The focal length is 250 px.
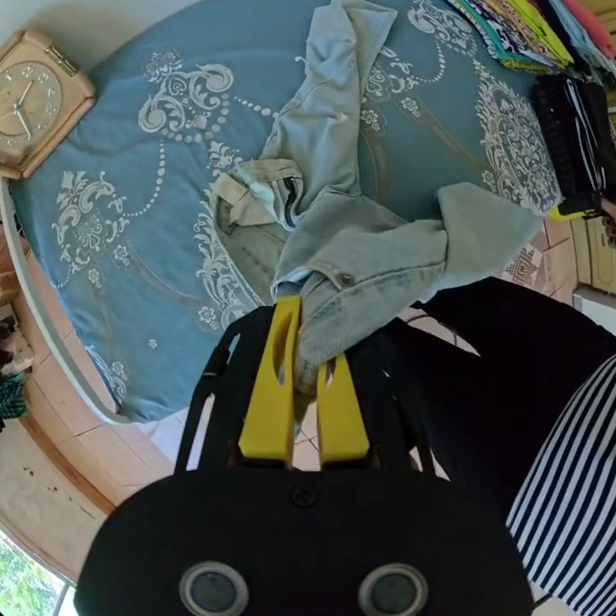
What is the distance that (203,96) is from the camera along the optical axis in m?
0.461

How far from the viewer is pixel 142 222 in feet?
1.761

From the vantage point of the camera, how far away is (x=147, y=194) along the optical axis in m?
0.519

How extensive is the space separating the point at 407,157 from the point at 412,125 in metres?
0.098

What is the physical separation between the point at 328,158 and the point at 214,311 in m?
0.458

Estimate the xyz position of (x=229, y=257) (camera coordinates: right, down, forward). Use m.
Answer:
(-0.172, -0.110, 0.522)

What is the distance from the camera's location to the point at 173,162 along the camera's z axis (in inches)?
19.82

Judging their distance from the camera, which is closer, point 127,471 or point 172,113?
point 172,113

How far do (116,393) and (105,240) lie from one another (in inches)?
19.27

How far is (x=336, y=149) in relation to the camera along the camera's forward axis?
498mm

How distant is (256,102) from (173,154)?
9.56 inches

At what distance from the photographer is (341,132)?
1.621ft

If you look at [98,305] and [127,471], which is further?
[127,471]

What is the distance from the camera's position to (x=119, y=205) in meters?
0.521

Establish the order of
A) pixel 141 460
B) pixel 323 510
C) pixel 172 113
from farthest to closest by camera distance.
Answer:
pixel 141 460 → pixel 172 113 → pixel 323 510

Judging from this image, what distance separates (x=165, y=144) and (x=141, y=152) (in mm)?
76

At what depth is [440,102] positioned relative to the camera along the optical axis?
48.6 cm

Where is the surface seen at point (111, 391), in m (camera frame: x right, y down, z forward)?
(-0.649, 0.275, 0.635)

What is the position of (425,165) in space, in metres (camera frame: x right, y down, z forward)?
(0.298, -0.361, 0.528)

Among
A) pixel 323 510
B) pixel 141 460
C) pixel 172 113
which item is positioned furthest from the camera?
pixel 141 460

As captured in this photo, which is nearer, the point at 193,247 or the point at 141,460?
the point at 193,247

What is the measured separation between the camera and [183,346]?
24.79 inches

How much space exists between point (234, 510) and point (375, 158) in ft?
2.150
